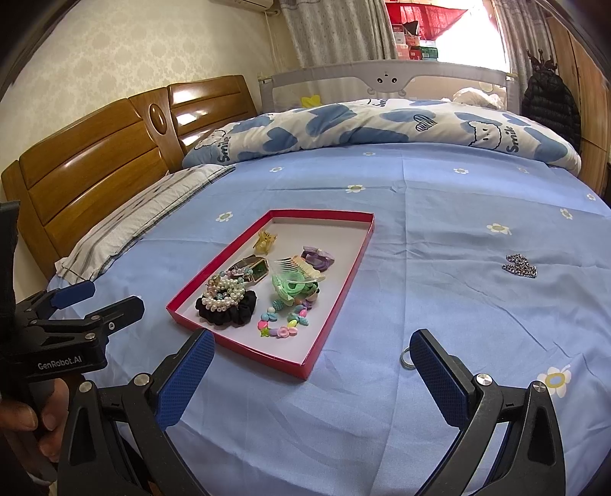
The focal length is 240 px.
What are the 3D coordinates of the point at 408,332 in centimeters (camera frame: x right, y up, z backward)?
(10.1, -7.4, -22.2)

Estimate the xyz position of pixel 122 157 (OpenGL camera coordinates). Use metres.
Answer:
(-0.878, 0.485, -0.747)

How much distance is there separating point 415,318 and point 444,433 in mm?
131

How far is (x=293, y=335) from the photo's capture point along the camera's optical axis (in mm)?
245

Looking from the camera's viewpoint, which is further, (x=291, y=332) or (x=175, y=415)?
(x=291, y=332)

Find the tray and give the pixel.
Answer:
(339, 294)

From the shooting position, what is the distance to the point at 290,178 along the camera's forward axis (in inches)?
26.03

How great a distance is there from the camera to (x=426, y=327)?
0.22 meters

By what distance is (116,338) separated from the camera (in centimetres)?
26.1

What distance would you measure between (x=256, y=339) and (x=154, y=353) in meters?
0.14

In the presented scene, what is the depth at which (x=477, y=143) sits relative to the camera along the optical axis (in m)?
0.65

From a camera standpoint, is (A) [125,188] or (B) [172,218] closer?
(B) [172,218]

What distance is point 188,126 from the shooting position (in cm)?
105.8

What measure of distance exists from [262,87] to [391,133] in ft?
4.41

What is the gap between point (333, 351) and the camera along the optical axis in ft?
0.72

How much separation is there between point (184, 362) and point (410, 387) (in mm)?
182

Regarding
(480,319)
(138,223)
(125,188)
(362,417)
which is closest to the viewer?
(362,417)

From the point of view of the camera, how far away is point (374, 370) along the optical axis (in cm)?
19.6
